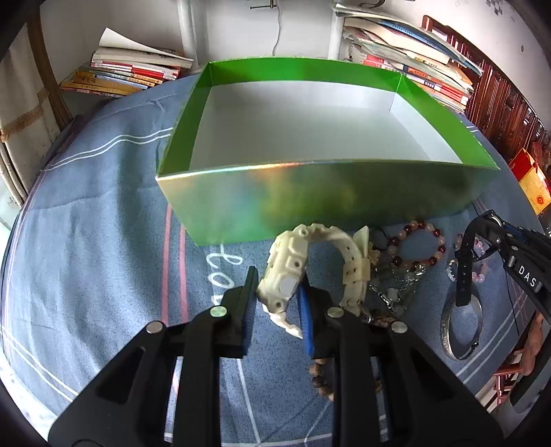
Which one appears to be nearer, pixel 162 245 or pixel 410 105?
pixel 162 245

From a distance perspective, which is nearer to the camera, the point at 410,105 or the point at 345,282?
the point at 345,282

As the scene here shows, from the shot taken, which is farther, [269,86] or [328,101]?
[328,101]

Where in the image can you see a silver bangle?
[461,326]

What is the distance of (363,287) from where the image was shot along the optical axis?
106 mm

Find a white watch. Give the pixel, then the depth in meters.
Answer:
(286, 278), 0.092 meters

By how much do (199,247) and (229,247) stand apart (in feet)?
0.07

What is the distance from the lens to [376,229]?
0.16 m

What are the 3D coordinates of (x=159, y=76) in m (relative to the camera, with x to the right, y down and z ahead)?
(-0.235, -0.289, 0.310)

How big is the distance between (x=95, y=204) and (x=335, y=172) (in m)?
0.24

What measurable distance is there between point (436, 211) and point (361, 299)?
4.88 inches

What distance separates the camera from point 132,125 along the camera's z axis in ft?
0.81

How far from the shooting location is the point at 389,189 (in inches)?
4.56

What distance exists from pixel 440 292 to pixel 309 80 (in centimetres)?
27.7

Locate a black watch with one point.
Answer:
(465, 271)

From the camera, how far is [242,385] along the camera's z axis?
0.322 ft

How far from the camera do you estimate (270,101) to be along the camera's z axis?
0.825 feet

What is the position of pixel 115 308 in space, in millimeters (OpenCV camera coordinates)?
(-122, 69, 117)

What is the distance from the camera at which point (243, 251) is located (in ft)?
0.49

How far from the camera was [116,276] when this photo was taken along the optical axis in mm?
130

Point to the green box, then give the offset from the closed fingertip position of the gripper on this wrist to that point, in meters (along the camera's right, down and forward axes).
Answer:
(327,202), offset (0.030, -0.044, -0.011)

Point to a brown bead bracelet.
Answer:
[318, 375]
